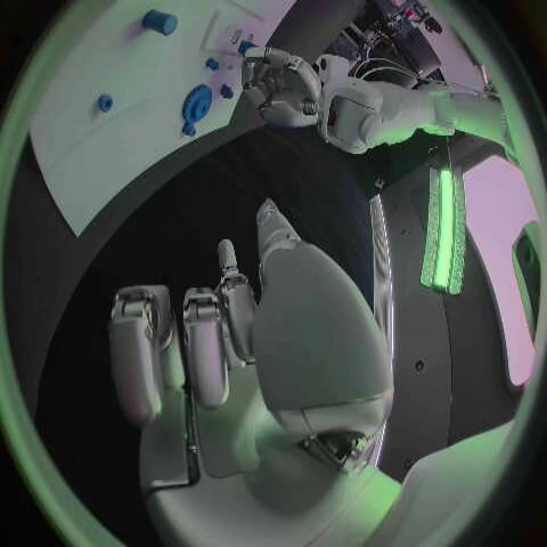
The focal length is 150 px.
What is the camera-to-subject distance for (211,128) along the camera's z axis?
287mm

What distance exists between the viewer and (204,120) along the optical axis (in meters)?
0.24

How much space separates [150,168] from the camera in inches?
8.34

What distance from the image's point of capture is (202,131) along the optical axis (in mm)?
268

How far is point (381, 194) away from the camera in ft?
6.78

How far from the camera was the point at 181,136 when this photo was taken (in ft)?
0.73

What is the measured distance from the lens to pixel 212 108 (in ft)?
0.78
